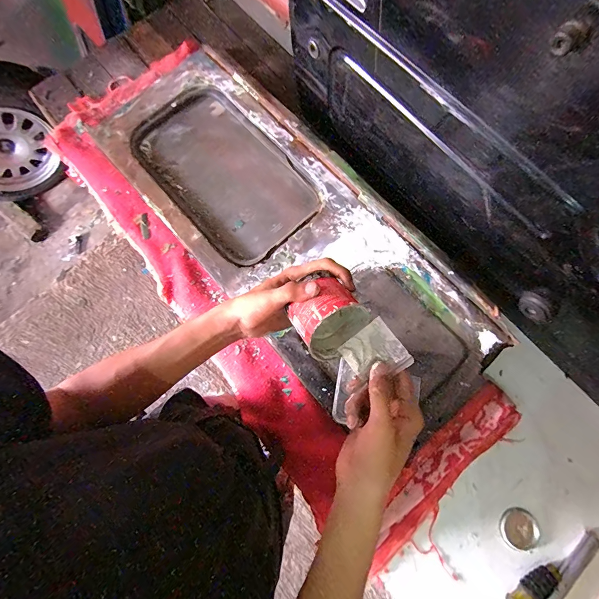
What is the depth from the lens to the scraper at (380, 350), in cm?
32.9
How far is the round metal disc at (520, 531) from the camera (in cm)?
65.1
